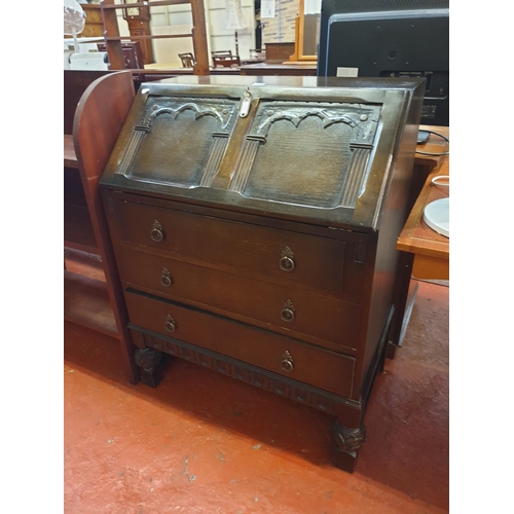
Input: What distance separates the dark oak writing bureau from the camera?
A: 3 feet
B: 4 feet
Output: B
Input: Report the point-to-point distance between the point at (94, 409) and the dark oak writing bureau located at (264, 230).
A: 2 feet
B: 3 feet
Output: B
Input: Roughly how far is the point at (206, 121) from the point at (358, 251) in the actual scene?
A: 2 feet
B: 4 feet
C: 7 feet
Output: A
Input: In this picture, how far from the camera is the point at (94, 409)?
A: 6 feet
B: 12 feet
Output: A
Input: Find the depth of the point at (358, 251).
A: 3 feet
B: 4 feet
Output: B
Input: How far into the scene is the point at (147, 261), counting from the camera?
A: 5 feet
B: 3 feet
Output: A
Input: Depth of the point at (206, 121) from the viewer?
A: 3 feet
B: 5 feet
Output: B
